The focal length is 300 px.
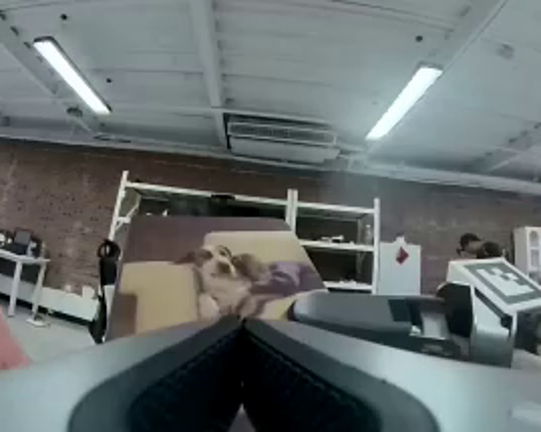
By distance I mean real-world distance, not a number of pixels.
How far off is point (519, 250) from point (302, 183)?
383.5 centimetres

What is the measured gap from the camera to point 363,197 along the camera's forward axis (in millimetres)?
4439

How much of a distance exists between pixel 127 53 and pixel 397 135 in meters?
3.543

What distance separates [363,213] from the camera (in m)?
3.790

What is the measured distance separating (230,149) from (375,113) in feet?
6.646

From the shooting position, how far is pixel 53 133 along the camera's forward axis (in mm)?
4095

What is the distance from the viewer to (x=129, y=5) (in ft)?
6.433

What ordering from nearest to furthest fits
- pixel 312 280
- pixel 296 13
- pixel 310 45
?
pixel 312 280, pixel 296 13, pixel 310 45

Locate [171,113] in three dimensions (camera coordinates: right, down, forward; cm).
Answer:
(-133.1, -137.8, 382.0)

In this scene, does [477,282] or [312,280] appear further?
[312,280]

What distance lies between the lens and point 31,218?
3.902 meters

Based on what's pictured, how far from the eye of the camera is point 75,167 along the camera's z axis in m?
4.134

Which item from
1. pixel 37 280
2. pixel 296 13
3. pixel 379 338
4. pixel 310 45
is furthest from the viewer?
pixel 37 280

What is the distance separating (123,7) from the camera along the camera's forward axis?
198.2 centimetres

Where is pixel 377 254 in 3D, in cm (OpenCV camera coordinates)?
(124.2, 46.0, 353.0)

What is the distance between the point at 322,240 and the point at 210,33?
2706 mm

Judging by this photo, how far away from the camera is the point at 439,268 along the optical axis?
432.9cm

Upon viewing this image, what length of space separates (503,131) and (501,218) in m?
1.732

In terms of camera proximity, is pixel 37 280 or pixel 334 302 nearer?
pixel 334 302

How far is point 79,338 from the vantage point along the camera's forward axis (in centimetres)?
322.1

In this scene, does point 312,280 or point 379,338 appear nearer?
point 379,338

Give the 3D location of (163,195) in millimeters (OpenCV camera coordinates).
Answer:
(-1407, -248, 3873)

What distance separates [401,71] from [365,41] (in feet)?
1.927
